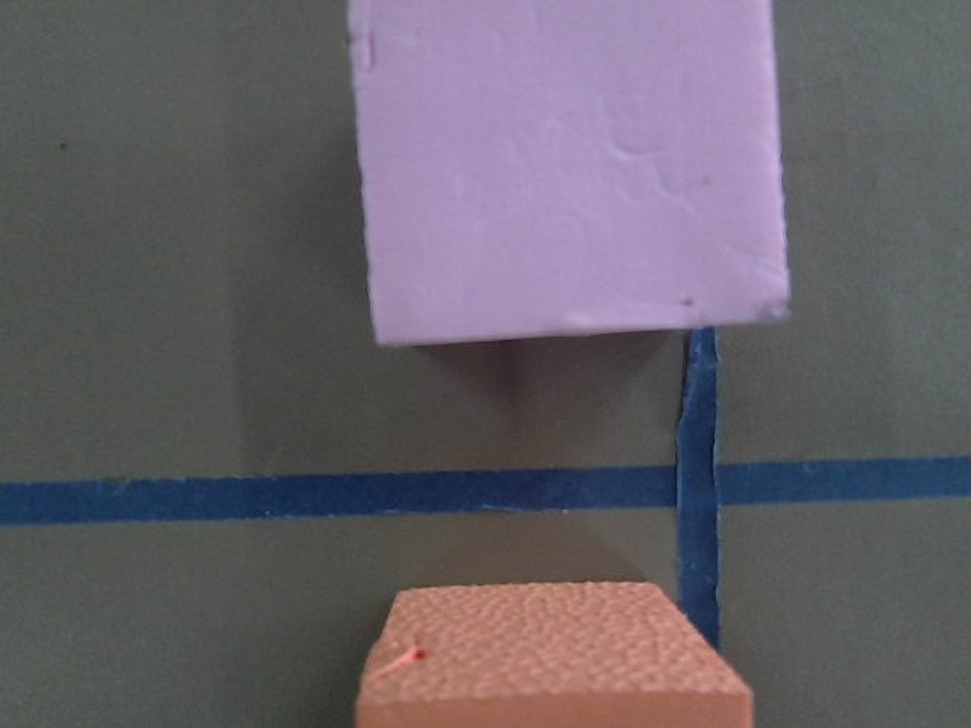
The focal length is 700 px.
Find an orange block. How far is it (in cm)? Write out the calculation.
Pixel: (553, 663)
Opposite edges: (369, 655), (719, 655)
Apparent size = 719 − 369 = 350 px
True size ≈ 6.1 cm
Distance = focal length × true size / apparent size = 700 × 6.1 / 350 = 12.2 cm
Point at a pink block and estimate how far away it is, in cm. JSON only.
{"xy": [571, 160], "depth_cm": 10.2}
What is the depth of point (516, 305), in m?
0.10
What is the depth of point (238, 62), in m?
0.16
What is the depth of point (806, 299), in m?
0.16
